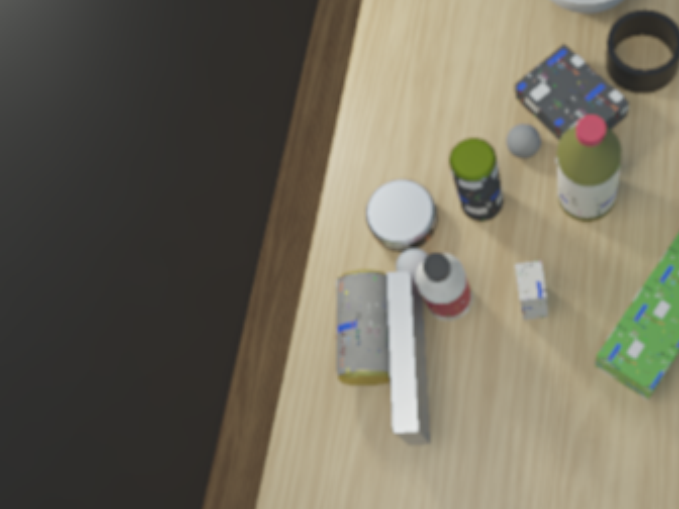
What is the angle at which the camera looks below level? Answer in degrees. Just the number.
67
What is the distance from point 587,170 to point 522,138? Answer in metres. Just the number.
0.15
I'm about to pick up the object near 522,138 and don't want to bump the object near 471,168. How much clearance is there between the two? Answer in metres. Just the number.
0.04
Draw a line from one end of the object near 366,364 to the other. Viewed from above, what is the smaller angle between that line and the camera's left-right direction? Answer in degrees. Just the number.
89
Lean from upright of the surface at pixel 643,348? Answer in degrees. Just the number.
90
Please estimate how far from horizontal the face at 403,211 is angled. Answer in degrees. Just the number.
0
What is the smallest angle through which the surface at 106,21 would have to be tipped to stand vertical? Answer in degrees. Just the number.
0
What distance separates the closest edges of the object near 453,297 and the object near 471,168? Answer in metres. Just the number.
0.07
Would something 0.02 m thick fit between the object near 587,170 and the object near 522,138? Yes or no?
Yes
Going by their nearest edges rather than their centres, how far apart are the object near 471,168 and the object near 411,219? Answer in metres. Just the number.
0.03
